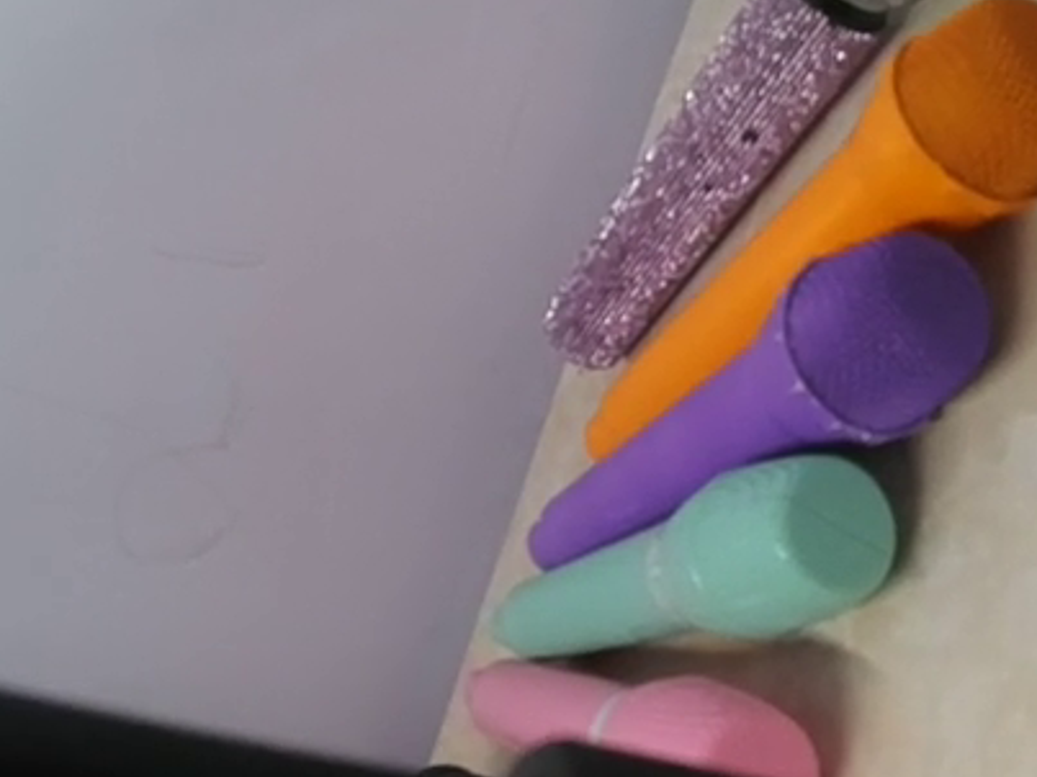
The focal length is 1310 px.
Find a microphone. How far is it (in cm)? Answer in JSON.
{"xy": [811, 24], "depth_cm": 38.3}
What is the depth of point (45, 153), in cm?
53.0
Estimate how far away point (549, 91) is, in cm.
60.4
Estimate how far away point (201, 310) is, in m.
0.571
